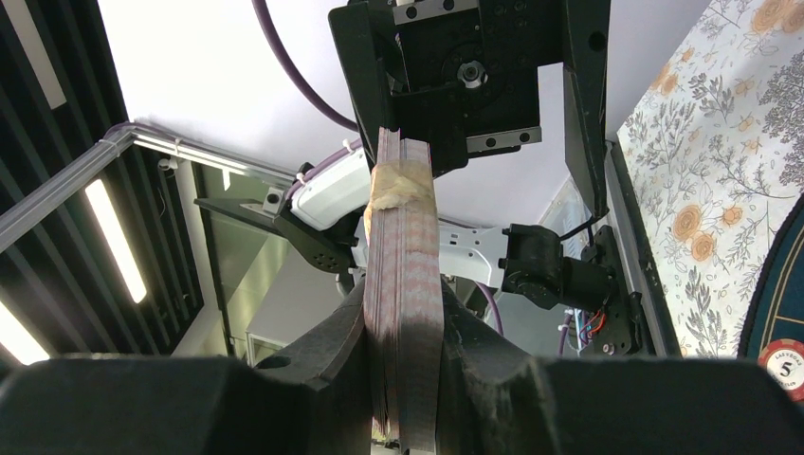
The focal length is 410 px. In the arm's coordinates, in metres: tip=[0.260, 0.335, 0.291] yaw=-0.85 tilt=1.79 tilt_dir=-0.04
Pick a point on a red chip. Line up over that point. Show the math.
Red chip: pixel (782, 354)
Where the gripper would land: right of the image
Gap right in the image ~ 0.007 m, ignoring height (the point only appears left of the landing spot because of the viewpoint)
Gap up in the image ~ 0.118 m
Image right, in the arm's axes = (cos(yaw), sin(yaw)) = (cos(-0.85), sin(-0.85)) = (0.660, -0.751)
Image up, in the arm's axes = (-sin(yaw), cos(yaw)) = (0.751, 0.660)
Move = gap right * image right + gap up * image up = 0.007 * (0.660, -0.751) + 0.118 * (0.751, 0.660) = (0.093, 0.073) m
Target = tip + move = (0.260, 0.335) + (0.093, 0.073) = (0.353, 0.408) m
Distance to move = sqrt(0.093**2 + 0.073**2) = 0.118 m
Lined up to begin with (within 0.02 m)? 0.118 >= 0.02, so no
